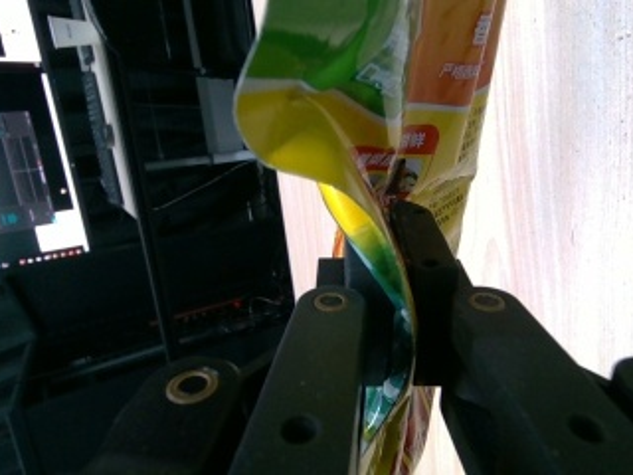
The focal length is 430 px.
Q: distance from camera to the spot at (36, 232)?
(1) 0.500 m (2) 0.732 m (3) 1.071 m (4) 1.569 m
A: 4
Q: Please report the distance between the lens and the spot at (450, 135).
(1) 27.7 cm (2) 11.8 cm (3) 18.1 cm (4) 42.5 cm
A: 2
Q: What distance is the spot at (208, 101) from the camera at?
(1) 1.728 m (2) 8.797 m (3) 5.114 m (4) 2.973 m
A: 1
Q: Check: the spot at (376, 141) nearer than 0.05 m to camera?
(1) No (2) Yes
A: 1
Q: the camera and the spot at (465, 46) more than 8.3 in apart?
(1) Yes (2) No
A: 2
